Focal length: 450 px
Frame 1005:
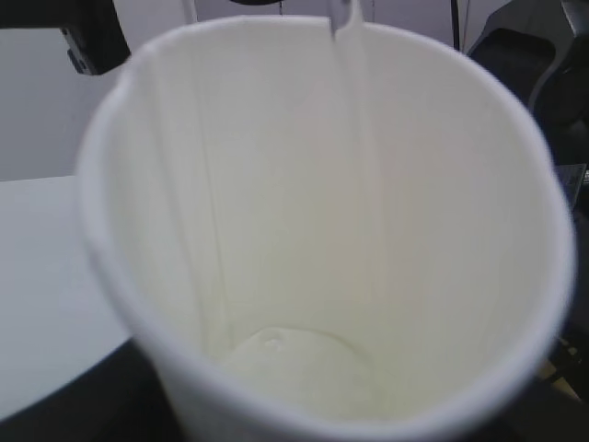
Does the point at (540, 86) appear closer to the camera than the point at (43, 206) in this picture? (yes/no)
Yes
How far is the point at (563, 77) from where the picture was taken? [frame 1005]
33.0cm
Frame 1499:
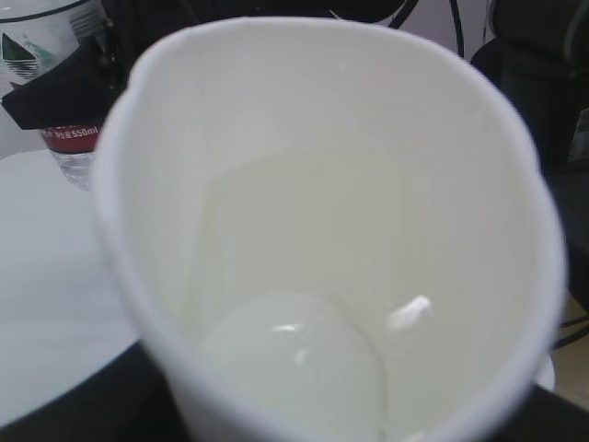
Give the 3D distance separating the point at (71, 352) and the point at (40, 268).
11.9cm
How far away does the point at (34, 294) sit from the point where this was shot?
42.4cm
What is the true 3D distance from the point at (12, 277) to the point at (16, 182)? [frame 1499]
18.5cm
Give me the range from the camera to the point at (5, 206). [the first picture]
60.0cm
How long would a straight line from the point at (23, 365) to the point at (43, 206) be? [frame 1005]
26.8cm
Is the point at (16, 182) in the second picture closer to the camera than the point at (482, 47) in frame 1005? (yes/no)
No
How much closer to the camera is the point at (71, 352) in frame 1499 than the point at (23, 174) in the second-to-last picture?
29.6cm
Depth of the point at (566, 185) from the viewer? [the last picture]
40.4cm
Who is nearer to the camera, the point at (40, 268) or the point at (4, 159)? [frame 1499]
The point at (40, 268)
